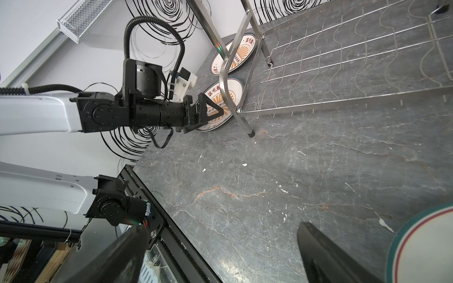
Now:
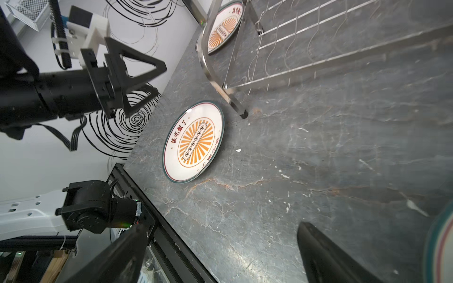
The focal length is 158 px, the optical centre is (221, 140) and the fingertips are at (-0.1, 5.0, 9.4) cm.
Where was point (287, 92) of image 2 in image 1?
[290, 119]
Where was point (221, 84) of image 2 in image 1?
[235, 108]
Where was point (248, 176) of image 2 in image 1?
[252, 188]
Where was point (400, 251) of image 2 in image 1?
[371, 258]
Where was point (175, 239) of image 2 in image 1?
[182, 239]
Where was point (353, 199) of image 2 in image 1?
[338, 214]
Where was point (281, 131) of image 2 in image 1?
[283, 152]
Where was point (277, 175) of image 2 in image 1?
[277, 189]
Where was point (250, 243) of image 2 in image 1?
[251, 246]
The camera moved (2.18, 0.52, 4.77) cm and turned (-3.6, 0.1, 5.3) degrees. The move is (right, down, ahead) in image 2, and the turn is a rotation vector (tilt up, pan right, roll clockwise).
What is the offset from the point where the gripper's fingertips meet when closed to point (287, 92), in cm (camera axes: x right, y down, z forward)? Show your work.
In image 1: (290, 119)
Lens distortion: small, but non-square pixels can throw off triangulation
Depth by eye ≈ 29.2 cm
Right of the camera ≈ 12.3 cm
Down from the camera ≈ -8.3 cm
Offset = (right, down, depth) - fingertips = (12.3, -8.3, 29.2) - (-0.1, 5.0, 9.4) = (12.4, -13.3, 19.8) cm
Between the fingers? no
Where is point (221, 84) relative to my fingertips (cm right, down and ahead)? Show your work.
In image 1: (235, 108)
Lens distortion: small, but non-square pixels can throw off triangulation
Depth by eye ≈ 27.0 cm
Right of the camera ≈ 0.0 cm
Down from the camera ≈ -9.0 cm
Offset = (right, down, depth) - fingertips = (0.0, -9.0, 27.0) - (-0.1, 5.0, 9.4) = (0.1, -14.0, 17.6) cm
Between the fingers? no
